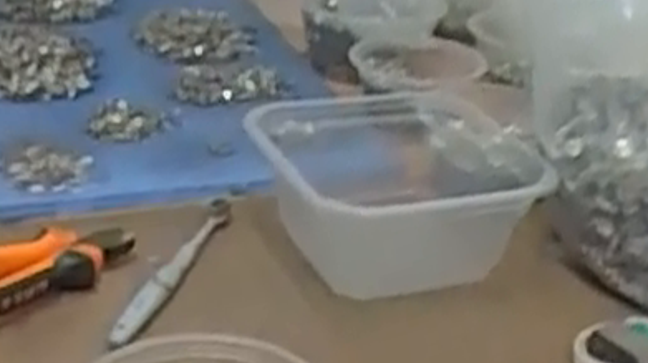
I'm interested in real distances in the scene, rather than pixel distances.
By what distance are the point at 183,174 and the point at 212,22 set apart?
12.13 inches

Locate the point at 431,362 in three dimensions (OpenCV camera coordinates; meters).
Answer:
(0.064, 0.107, 0.701)

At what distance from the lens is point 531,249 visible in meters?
0.82

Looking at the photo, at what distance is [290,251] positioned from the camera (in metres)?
0.78

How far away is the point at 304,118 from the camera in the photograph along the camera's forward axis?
851 millimetres

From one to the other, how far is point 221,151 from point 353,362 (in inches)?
10.21

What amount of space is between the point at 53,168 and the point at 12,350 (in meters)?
0.20

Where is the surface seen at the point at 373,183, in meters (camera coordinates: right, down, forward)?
(0.039, 0.001, 0.937)

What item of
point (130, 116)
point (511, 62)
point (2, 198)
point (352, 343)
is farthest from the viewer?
point (511, 62)

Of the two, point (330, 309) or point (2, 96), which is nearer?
point (330, 309)

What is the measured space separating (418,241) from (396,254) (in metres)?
0.02

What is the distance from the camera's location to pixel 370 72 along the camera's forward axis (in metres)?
1.04

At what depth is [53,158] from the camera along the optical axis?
0.85 metres

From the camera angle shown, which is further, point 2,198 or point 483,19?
point 483,19

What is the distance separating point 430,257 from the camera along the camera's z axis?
2.485 feet

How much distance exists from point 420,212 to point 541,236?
0.14 meters

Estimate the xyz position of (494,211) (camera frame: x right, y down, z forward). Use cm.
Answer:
(10.6, 1.9, 73.3)

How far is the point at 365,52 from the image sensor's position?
103.4cm

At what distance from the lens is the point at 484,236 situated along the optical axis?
749mm

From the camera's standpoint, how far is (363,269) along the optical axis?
2.503 ft

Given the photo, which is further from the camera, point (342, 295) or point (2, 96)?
point (2, 96)

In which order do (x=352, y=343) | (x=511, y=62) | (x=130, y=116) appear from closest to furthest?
(x=352, y=343), (x=130, y=116), (x=511, y=62)
